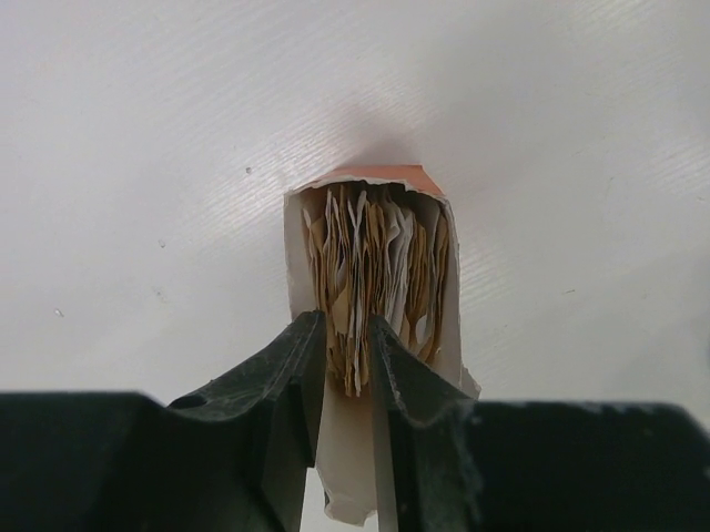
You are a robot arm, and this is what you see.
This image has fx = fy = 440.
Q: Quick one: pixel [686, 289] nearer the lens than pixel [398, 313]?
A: no
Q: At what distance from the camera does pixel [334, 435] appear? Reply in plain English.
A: 18 cm from the camera.
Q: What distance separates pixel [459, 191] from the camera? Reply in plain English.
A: Its depth is about 27 cm.
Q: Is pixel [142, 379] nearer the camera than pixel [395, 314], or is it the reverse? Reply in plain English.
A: It's pixel [395, 314].
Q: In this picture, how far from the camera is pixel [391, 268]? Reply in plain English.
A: About 16 cm from the camera.
